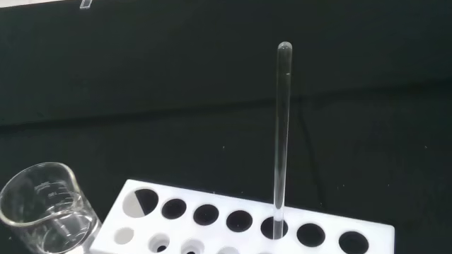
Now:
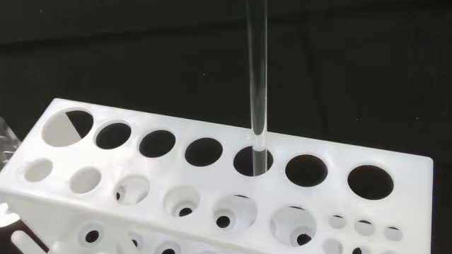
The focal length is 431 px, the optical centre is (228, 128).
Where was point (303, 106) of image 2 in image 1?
[303, 174]
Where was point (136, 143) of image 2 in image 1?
[191, 215]
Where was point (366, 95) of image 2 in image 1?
[351, 165]
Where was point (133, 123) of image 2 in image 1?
[187, 199]
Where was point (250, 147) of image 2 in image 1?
[272, 217]
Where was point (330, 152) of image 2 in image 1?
[326, 221]
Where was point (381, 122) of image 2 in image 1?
[362, 187]
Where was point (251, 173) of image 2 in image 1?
[272, 237]
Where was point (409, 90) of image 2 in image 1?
[383, 161]
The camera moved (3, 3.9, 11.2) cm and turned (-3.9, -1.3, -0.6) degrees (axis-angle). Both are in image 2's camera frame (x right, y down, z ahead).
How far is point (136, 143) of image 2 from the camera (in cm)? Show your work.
Match in image 1: (191, 215)
Lens distortion: small
Without the rotation = (191, 215) rotated by (3.9, 1.3, 0.6) degrees = (200, 184)
Parallax in x = 200 - 136 = 64 px
Pixels from centre = 200 - 228 = -28 px
Depth = (focal length · move right - pixels from centre · move ahead) / parallax = (431 · 3 - (-28) · 11.2) / 64 = (1293 - (-313.6)) / 64 = 1606.6 / 64 = 25.1 cm
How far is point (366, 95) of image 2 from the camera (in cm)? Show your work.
Match in image 1: (351, 165)
Lens distortion: small
Without the rotation = (351, 165) rotated by (3.9, 1.3, 0.6) degrees = (361, 137)
Parallax in y = 137 - 95 = 42 px
Pixels from centre = 137 - 128 = 9 px
Depth = (focal length · move down - pixels from centre · move ahead) / parallax = (431 · 3.9 - 9 · 11.2) / 42 = (1680.9 - 100.8) / 42 = 1580.1 / 42 = 37.6 cm
